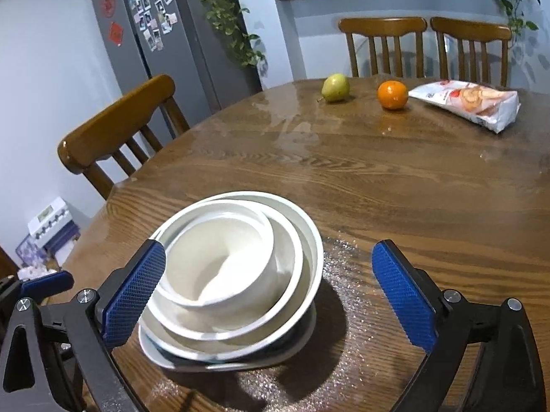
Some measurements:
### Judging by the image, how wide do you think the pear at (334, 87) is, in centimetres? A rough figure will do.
6cm

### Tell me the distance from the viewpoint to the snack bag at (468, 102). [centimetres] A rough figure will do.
32cm

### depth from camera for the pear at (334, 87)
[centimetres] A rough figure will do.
50cm

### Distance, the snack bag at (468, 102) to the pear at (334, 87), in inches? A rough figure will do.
11in

